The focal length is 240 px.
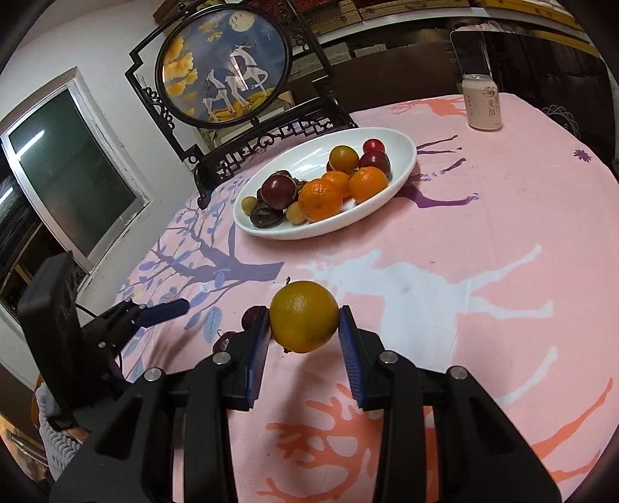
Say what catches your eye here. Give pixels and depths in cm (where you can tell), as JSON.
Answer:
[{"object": "yellow-orange fruit", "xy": [304, 322], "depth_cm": 11.0}, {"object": "drink can", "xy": [483, 100], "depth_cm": 22.5}, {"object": "white oval plate", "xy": [402, 169]}]

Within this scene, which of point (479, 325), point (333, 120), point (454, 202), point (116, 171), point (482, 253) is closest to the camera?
point (479, 325)

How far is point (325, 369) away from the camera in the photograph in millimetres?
149

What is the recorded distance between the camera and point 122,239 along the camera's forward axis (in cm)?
102.0

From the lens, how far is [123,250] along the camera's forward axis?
102.7 centimetres

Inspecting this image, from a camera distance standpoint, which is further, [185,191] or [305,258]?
[185,191]

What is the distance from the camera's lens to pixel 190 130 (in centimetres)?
128.6

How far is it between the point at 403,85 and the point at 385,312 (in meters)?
1.105

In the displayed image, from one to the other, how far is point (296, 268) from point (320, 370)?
0.353 ft

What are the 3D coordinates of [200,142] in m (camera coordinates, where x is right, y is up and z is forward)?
(-0.715, 0.739, 1.367)

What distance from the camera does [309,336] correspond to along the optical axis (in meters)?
0.110

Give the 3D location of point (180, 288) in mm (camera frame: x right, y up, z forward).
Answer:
(-180, -50, 304)

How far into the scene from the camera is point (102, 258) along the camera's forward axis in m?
0.943

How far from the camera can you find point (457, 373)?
2.55 inches

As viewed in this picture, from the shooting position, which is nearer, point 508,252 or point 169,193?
point 508,252

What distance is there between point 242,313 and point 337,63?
118.1cm

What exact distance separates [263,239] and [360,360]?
0.232 meters

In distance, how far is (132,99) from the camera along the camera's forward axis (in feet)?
2.944
